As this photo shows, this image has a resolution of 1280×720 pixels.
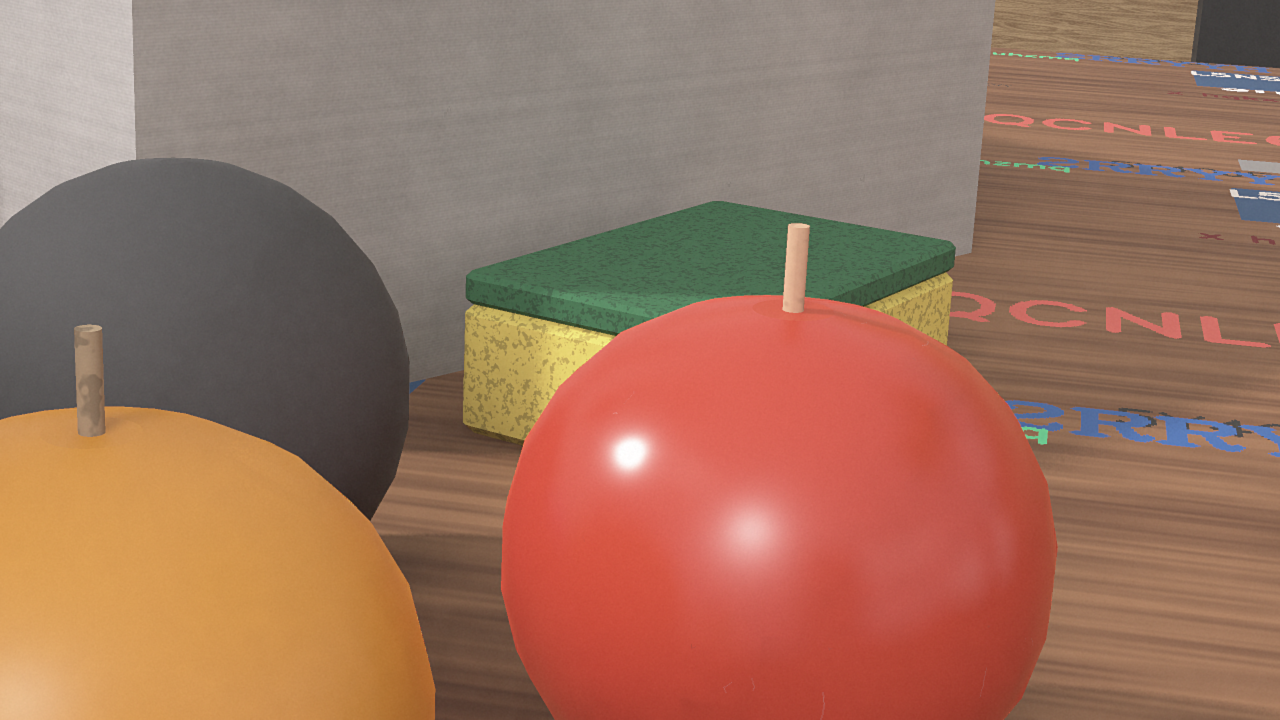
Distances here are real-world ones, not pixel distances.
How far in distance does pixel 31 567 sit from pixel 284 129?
0.21 m

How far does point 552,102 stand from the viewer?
16.44 inches

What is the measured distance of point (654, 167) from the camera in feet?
1.46

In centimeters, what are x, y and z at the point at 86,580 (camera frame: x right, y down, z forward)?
(-4.7, 1.9, 16.8)

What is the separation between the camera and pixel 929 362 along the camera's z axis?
0.23 metres

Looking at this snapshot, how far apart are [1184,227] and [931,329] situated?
210 millimetres

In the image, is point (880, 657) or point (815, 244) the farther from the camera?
point (815, 244)

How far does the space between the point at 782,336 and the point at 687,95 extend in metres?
0.23

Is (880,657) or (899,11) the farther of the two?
(899,11)

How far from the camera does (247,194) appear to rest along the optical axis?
27.1cm

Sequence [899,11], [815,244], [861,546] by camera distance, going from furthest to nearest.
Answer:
[899,11] → [815,244] → [861,546]

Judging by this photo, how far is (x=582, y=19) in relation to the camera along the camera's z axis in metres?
0.42

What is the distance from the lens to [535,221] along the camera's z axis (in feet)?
1.38

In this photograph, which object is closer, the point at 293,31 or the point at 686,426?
the point at 686,426

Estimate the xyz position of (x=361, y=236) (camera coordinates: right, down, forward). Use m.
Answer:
(-0.054, -0.024, 0.389)

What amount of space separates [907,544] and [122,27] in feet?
0.64

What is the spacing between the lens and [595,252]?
1.274 ft

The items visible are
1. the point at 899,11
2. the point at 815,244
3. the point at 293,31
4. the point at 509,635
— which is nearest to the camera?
the point at 509,635

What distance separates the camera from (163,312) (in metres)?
0.26

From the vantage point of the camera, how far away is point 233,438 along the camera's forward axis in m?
0.19

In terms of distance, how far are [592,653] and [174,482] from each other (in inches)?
2.29

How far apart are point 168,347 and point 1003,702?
113mm

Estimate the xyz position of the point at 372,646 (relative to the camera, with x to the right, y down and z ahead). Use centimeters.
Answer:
(-2.5, 2.6, 18.2)
